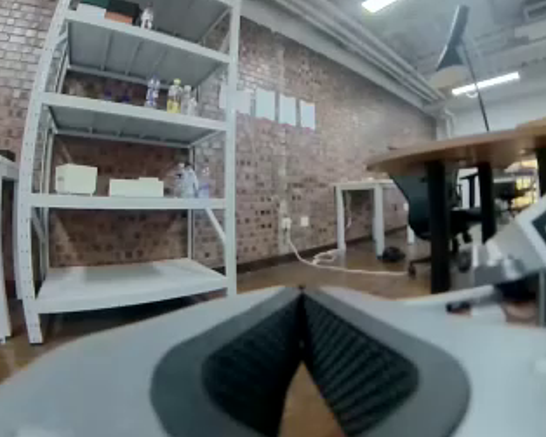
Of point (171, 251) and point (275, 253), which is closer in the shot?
point (171, 251)

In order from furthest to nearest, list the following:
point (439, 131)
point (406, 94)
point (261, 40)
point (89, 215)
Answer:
point (439, 131) > point (406, 94) > point (261, 40) > point (89, 215)

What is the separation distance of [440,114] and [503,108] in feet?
4.038

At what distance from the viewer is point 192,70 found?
1.422 m

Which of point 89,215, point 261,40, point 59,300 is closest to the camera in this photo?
point 59,300

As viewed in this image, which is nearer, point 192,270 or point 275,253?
point 192,270

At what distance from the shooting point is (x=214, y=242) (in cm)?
193.2

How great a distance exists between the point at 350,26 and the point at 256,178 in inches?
82.27

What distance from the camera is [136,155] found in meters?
1.559

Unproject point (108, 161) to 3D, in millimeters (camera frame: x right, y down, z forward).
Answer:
(-1023, -318, 1460)

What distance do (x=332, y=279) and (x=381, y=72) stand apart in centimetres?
325.9

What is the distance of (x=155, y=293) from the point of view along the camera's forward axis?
1151mm

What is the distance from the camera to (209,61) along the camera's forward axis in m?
1.313

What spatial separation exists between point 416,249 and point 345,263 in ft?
2.664

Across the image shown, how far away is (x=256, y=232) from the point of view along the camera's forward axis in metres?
2.144

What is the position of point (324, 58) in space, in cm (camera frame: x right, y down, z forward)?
(58.7, -181.0, 258.8)

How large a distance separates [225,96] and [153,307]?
5.051 feet

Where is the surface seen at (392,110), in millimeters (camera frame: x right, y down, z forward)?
(1813, -1578, 3499)

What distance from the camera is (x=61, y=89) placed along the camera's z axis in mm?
1225

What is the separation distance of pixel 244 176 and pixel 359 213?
1.498m

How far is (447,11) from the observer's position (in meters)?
2.164

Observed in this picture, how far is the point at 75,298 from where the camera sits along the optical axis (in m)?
0.960

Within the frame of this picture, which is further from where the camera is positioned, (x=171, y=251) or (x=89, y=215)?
(x=171, y=251)
